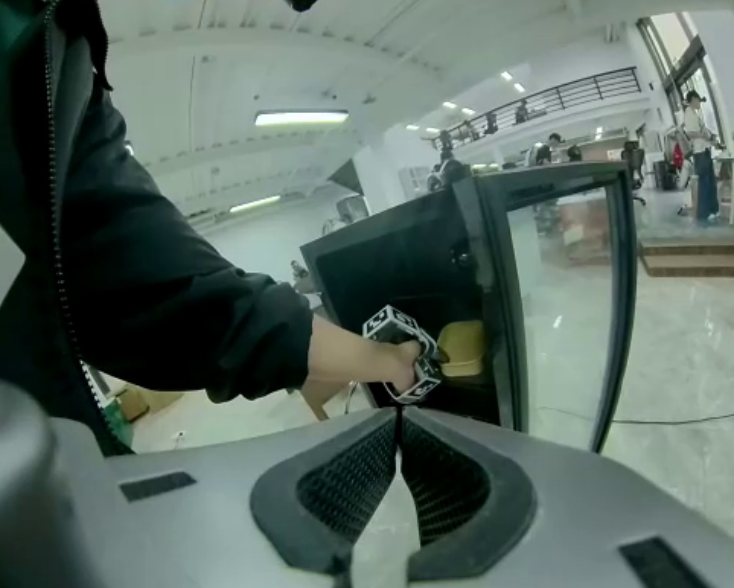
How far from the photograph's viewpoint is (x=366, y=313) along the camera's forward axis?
551 millimetres

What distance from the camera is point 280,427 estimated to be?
1.628 meters

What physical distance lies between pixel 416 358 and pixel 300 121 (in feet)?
9.835

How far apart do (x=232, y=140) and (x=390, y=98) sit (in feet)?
7.680

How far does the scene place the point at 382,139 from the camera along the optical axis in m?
3.652

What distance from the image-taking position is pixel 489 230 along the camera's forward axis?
0.199 metres

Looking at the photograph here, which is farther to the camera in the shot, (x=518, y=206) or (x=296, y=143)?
(x=296, y=143)

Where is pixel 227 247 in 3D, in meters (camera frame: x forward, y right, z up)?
(4.626, -3.000, 0.987)

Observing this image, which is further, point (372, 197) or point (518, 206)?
point (372, 197)

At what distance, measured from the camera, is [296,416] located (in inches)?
66.61

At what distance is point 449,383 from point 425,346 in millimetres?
184

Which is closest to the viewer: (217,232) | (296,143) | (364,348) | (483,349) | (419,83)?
(364,348)

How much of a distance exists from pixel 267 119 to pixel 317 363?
110.05 inches

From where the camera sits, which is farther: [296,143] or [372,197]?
[372,197]

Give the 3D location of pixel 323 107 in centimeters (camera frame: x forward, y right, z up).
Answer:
(269.7, -66.4, 256.0)

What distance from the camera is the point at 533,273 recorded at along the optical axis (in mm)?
253

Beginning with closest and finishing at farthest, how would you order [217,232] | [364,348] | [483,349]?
1. [364,348]
2. [483,349]
3. [217,232]

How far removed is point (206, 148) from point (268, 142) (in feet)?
2.979

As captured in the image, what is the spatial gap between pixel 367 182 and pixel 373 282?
4.445 meters

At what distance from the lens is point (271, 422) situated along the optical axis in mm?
1712

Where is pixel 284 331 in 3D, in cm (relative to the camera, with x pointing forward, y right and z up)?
(26.9, -9.9, -4.4)

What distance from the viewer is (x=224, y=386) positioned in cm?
23.8

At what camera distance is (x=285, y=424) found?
5.395ft
